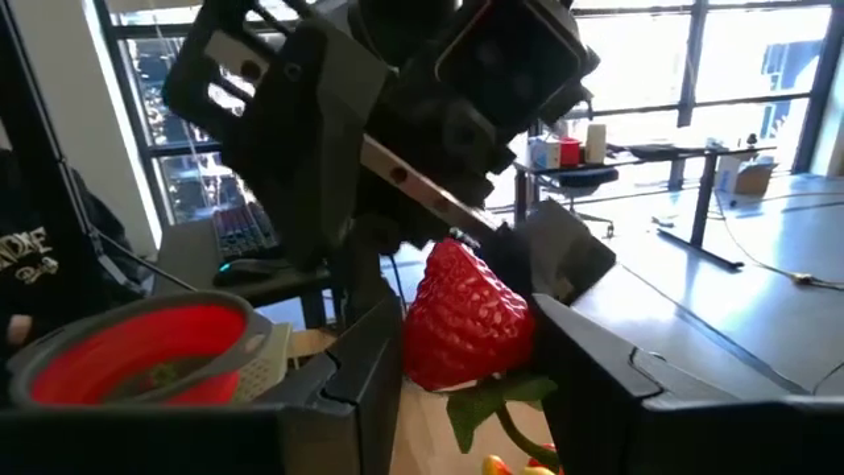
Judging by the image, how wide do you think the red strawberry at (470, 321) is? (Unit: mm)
About 27 millimetres
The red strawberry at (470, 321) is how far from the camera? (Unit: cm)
About 9.0 centimetres
